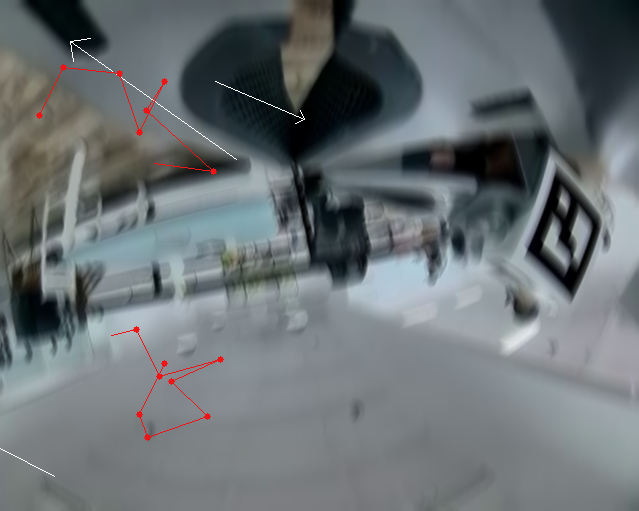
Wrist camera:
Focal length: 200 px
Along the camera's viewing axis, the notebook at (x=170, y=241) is 0.77 m out.
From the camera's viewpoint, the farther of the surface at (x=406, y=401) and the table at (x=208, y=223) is the surface at (x=406, y=401).
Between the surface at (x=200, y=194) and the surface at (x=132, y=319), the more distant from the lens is the surface at (x=132, y=319).
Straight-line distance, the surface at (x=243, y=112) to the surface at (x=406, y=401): 3.73 m.
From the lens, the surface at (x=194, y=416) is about 2.80 m away.
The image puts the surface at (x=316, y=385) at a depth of 3.92 m.
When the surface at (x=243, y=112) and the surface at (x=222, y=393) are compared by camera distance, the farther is the surface at (x=222, y=393).
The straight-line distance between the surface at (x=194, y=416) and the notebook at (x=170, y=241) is 4.30 m.
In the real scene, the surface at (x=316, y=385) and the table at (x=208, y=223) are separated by 4.40 m, point to point.
